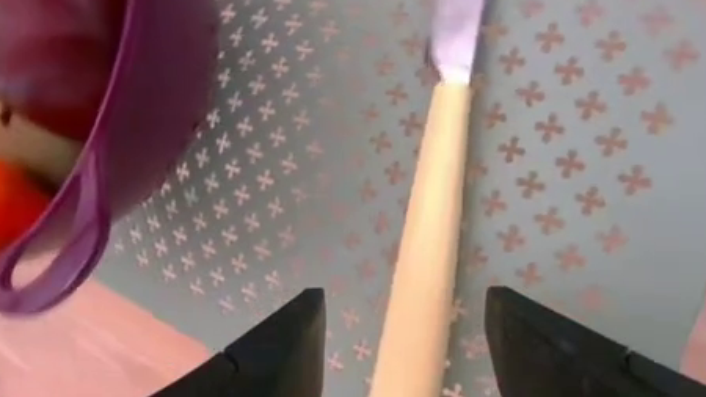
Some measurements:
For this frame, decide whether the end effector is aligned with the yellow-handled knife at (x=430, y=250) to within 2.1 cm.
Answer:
Yes
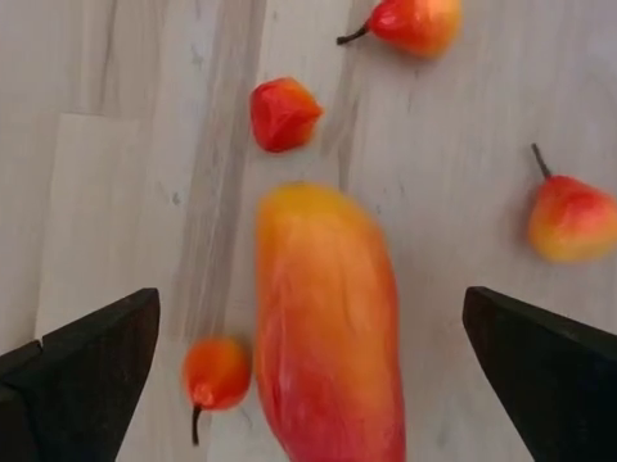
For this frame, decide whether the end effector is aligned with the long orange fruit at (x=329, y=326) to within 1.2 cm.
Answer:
No
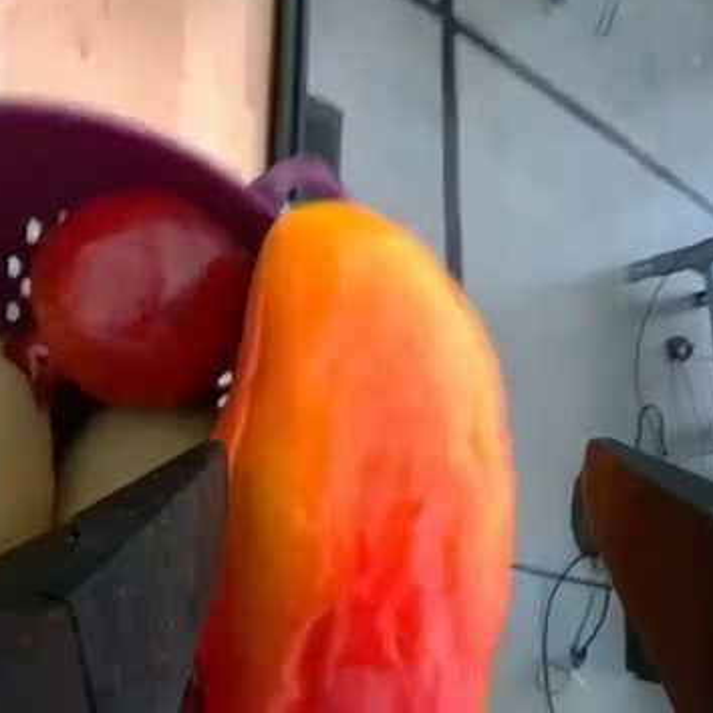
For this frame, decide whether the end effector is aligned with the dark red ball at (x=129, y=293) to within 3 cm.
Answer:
No
